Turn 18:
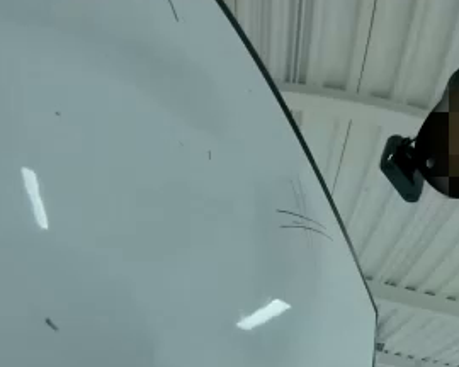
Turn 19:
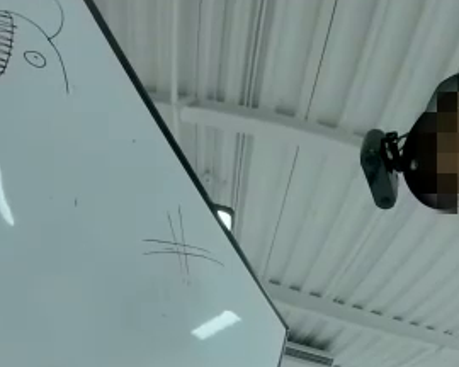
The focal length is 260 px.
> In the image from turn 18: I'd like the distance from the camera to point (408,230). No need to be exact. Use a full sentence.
Seen from the camera, point (408,230) lies at a depth of 71 inches.
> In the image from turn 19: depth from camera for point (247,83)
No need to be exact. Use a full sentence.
From where the picture was taken, point (247,83) is about 66 inches away.
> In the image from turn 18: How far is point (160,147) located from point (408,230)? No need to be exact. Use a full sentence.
The estimated distance from point (408,230) to point (160,147) is 88 inches.
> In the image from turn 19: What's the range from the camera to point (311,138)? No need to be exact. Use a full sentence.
Point (311,138) sits 61 inches from the camera.
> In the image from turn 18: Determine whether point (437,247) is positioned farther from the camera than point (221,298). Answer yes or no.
Yes.
